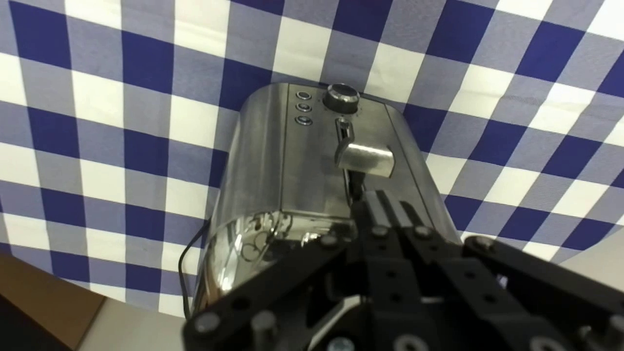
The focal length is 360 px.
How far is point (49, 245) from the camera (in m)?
0.40
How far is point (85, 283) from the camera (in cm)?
42.6
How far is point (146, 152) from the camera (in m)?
0.34
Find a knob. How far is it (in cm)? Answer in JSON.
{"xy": [341, 98], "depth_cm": 26.8}
